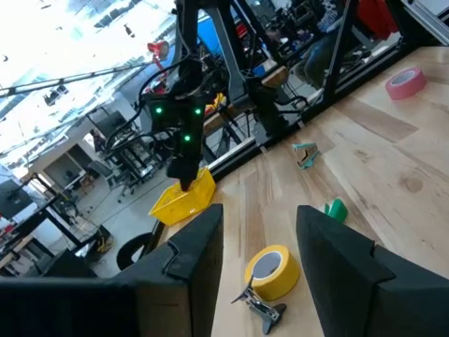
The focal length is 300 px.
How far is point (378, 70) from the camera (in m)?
0.687
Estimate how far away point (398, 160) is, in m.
0.398
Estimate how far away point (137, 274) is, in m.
0.061
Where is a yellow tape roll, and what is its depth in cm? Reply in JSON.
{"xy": [273, 266], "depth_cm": 35.0}
